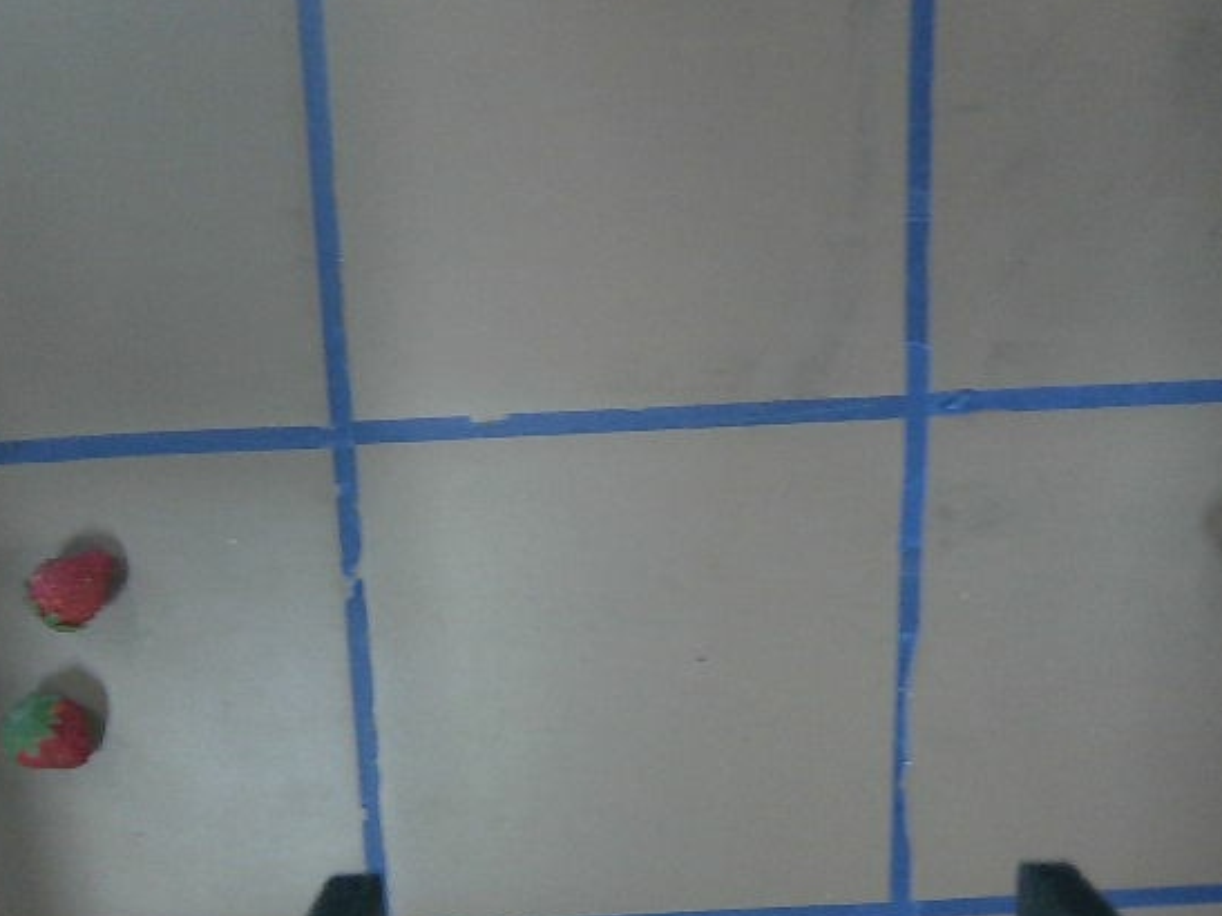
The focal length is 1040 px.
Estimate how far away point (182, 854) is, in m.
0.474
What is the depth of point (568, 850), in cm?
47.7
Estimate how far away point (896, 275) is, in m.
0.428
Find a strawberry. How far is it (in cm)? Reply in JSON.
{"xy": [48, 733], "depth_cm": 43.6}
